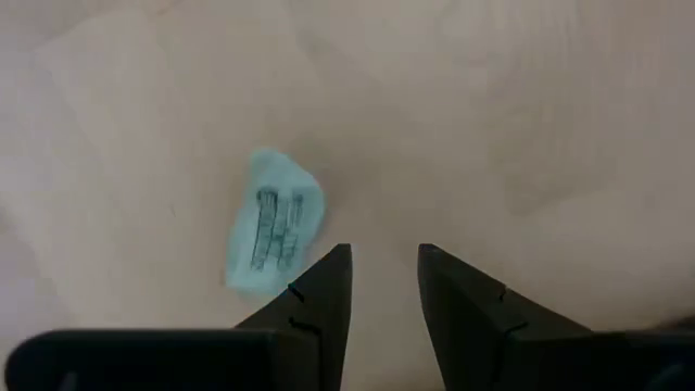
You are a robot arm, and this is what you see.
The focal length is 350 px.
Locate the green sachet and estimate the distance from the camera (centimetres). x=275, y=222, 14 cm
